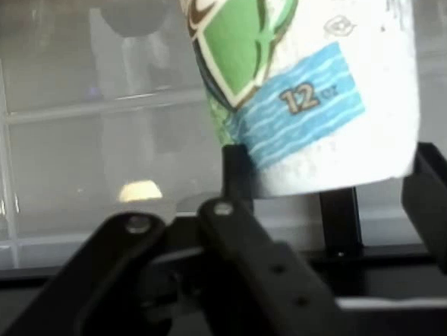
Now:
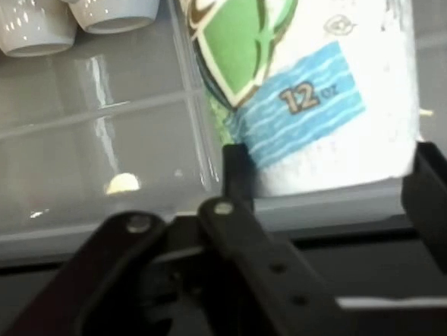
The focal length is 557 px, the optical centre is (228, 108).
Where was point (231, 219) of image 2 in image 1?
on the gripper
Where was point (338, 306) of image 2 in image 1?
on the gripper
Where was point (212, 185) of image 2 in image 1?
[16, 214]
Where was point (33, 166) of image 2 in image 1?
out of view
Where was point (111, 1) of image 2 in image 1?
out of view
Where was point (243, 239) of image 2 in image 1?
on the gripper
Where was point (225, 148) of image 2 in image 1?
on the gripper
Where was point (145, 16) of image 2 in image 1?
out of view
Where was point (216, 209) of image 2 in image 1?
on the gripper
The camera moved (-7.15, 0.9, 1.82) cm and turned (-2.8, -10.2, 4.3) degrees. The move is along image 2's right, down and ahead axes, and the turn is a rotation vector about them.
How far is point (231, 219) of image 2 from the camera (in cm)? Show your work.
In image 1: it moves with the camera, so can't triangulate
Depth by eye ≈ 12.0 cm
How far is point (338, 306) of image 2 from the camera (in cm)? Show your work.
In image 1: it moves with the camera, so can't triangulate
Depth by eye ≈ 8.6 cm
